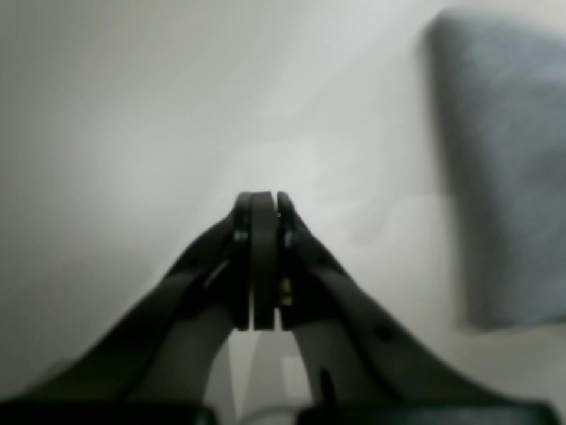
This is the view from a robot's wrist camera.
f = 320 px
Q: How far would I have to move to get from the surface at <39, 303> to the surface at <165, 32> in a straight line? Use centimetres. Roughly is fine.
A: 17
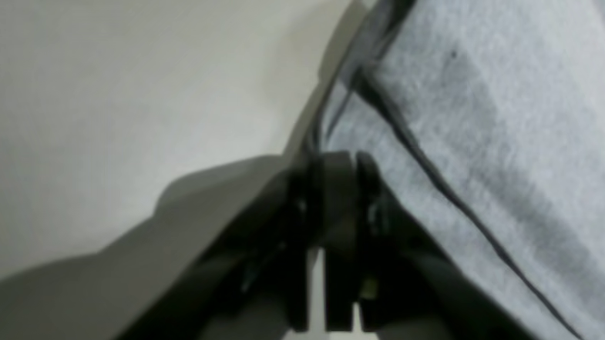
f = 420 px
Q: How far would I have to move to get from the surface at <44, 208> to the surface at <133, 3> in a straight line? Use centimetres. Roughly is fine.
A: 5
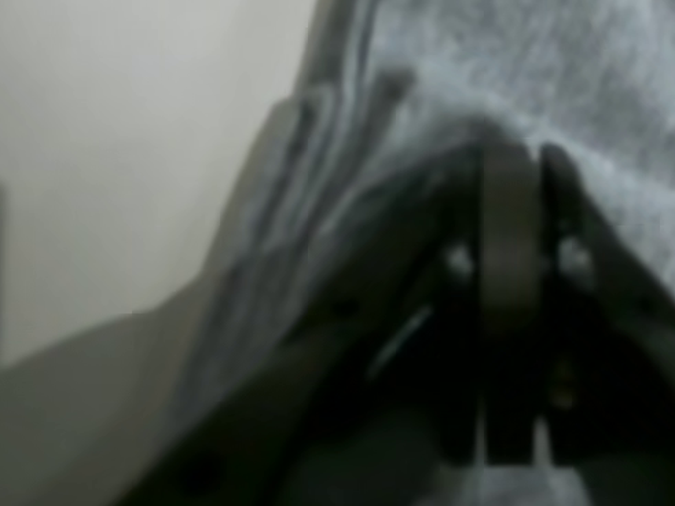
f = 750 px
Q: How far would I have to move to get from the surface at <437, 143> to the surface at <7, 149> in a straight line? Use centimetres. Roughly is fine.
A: 6
